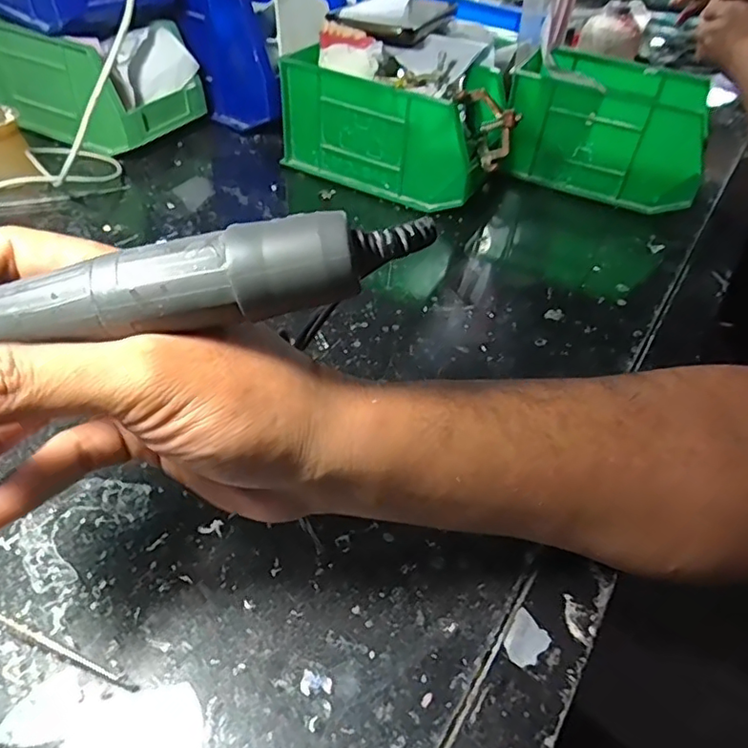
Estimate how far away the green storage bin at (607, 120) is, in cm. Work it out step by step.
Opposite edges: (509, 104), (705, 146)
Actual size ≈ 17.8 cm
Size in the image = √((705 − 509)² + (146 − 104)²) = 200 px
Focal length ≈ 580 px
Distance from the camera = focal length × actual size / size in the image = 580 × 17.8 / 200 = 51.6 cm
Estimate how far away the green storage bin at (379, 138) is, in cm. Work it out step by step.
Opposite edges: (282, 103), (505, 103)
Actual size ≈ 18.8 cm
Size in the image = 505 − 282 = 223 px
Distance from the camera = focal length × actual size / size in the image = 580 × 18.8 / 223 = 48.9 cm
